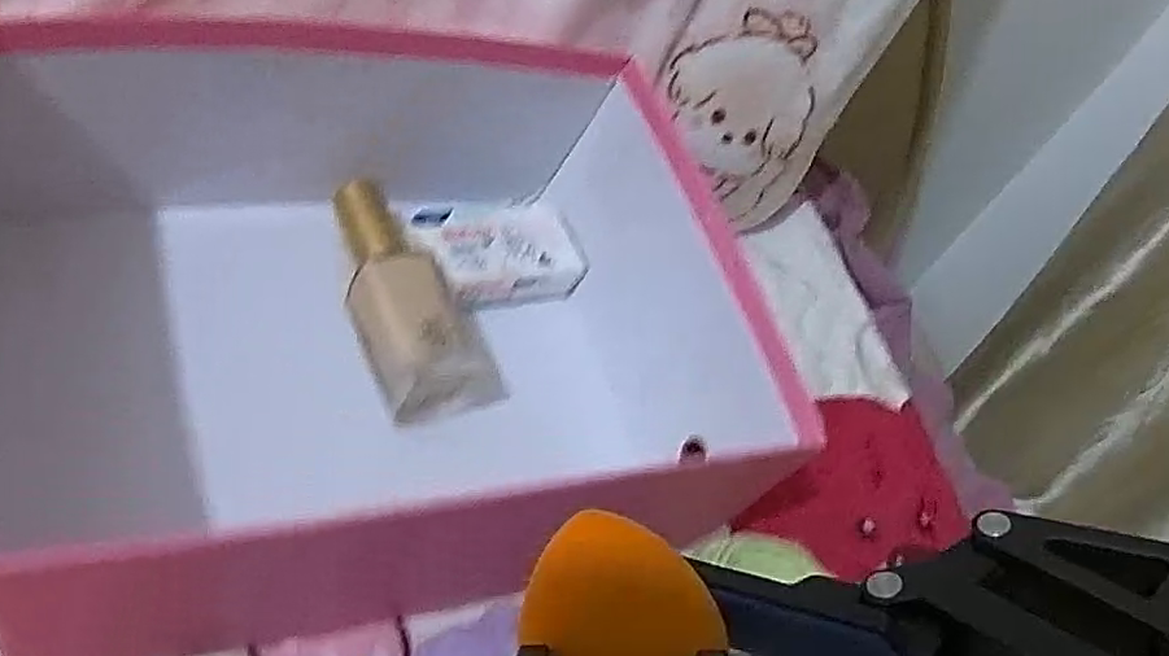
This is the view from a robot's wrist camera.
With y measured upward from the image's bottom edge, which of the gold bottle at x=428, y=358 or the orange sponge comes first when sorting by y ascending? the orange sponge
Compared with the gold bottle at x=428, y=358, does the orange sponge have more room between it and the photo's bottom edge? no
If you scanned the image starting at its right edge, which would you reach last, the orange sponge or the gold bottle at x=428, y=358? the gold bottle
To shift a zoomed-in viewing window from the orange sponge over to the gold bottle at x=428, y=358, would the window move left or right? left
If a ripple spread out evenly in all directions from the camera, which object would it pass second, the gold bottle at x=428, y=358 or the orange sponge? the gold bottle
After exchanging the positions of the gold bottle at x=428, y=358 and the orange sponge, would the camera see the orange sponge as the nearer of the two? no
